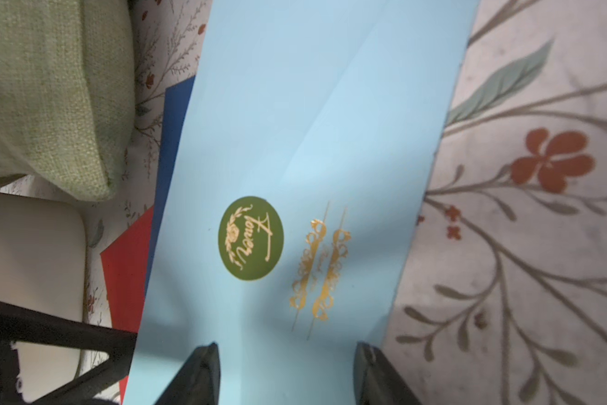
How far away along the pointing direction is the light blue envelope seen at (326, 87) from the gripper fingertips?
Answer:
To be level with the light blue envelope, the gripper must still advance 60mm.
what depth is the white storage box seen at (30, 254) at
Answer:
The distance between the lens and the white storage box is 208mm.
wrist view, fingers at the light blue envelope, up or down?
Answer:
Per the wrist feed, pointing the jaws at the light blue envelope needs a move up.
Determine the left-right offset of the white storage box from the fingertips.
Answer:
With respect to the gripper tips, the lateral displacement of the white storage box is 174mm to the left.
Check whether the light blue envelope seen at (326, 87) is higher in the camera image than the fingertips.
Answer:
Yes.
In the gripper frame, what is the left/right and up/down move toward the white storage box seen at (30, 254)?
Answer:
Aligning the claw with the white storage box seen at (30, 254) in the gripper's frame takes 174mm to the left and 41mm down.
